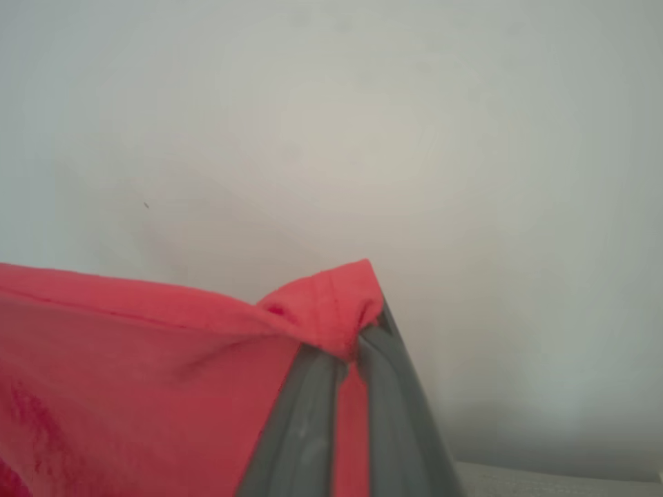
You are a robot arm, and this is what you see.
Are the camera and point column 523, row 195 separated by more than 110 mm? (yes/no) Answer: yes
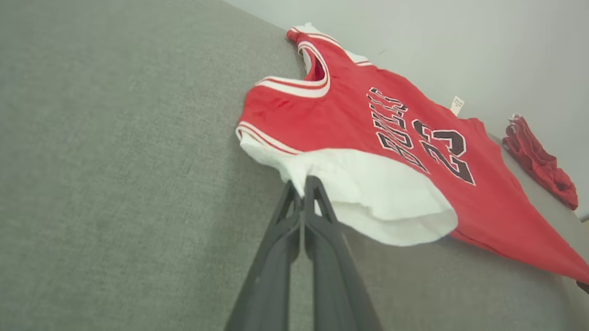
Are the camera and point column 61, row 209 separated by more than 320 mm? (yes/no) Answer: no
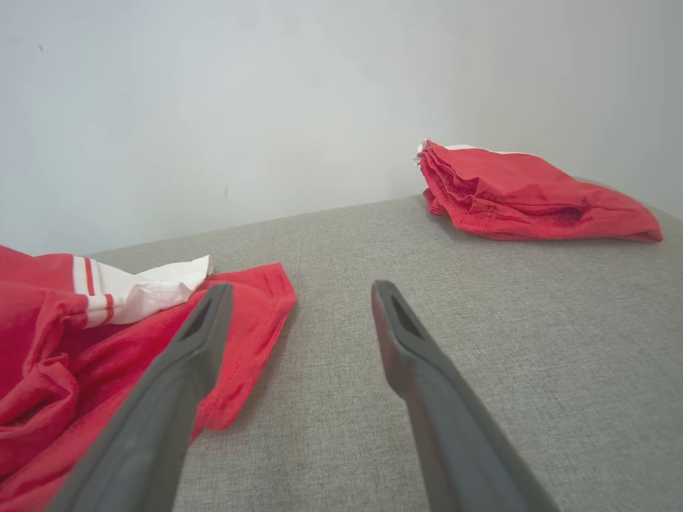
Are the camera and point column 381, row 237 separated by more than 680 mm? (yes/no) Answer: no
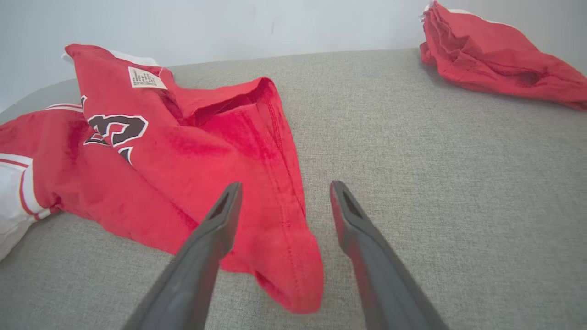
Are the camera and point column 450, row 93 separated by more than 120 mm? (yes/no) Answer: yes
